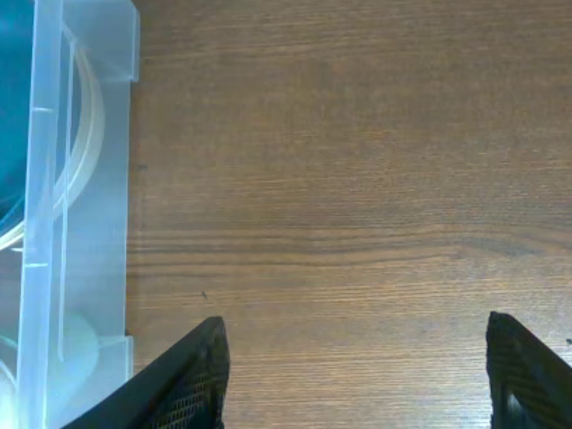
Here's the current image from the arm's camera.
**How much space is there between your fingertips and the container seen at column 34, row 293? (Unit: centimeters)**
20.3 centimeters

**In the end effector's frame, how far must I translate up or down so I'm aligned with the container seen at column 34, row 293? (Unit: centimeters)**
down 7.5 centimeters

